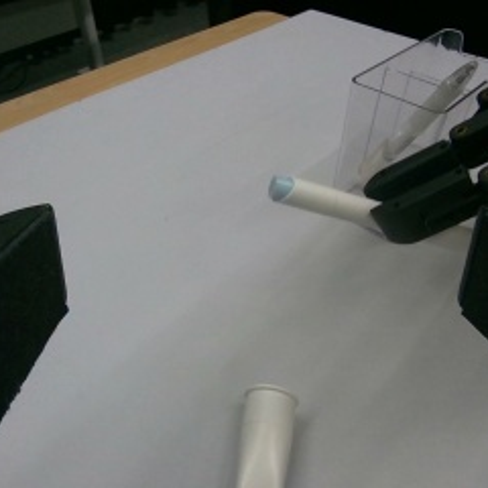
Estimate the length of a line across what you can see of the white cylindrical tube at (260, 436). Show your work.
Actual size ≈ 2.2 cm
Edges: (243, 434), (291, 440)
Apparent size = √((291 - 243)² + (440 - 434)²) = 48 px
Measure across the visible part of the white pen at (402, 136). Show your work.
Actual size ≈ 9.6 cm
Edges: (361, 178), (476, 63)
Apparent size = √((476 - 361)² + (178 - 63)²) = 163 px
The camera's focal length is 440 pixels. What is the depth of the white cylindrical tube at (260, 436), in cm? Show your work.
Depth = focal length × actual size / apparent size = 440 × 2.2 / 48 = 20.2 cm
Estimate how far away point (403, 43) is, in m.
0.577
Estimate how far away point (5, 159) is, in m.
0.399
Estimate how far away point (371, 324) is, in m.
0.267
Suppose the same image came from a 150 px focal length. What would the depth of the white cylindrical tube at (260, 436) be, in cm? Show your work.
Depth = focal length × actual size / apparent size = 150 × 2.2 / 48 = 6.9 cm
